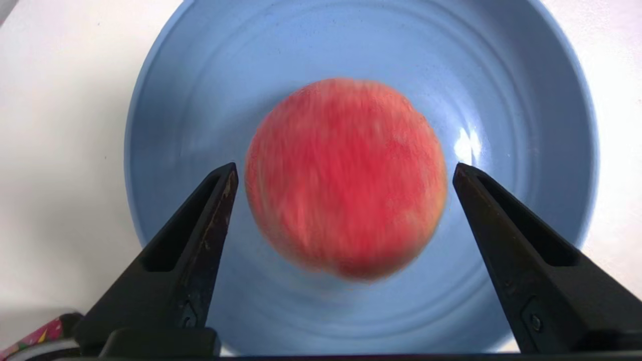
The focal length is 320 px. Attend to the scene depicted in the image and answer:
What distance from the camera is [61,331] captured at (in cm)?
18.1

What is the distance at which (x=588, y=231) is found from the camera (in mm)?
159

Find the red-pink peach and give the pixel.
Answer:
[345, 176]

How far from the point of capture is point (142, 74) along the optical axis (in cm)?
15.2

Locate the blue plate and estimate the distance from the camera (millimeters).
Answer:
(200, 75), 160 millimeters

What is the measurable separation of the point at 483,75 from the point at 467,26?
23 millimetres

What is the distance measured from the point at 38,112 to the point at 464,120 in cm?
24.1

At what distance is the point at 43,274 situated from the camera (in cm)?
20.6

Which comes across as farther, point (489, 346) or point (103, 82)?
point (103, 82)

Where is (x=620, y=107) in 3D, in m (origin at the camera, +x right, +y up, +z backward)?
(0.141, 0.035, -0.150)

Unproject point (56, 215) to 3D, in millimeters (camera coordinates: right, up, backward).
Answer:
(-165, -20, -200)

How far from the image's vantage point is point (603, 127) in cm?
15.2

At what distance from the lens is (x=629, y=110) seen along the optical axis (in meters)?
0.150

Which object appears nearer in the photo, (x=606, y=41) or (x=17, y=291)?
(x=606, y=41)

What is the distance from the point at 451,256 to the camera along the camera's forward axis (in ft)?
0.542

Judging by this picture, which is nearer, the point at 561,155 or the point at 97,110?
the point at 561,155

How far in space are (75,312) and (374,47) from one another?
24.1 centimetres

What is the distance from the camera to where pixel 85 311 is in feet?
0.675

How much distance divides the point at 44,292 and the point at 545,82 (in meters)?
0.310
